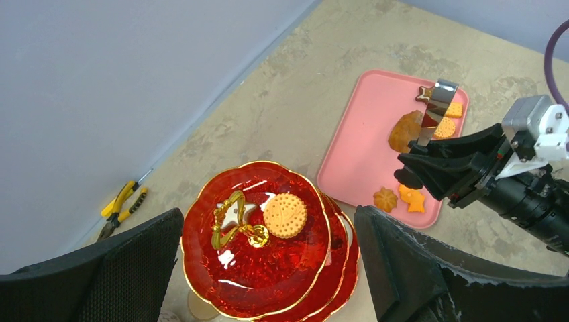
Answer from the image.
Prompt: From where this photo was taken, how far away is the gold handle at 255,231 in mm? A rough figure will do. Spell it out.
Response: Three hundred eight millimetres

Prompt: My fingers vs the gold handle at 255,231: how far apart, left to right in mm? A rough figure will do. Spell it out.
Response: Left by twenty-seven millimetres

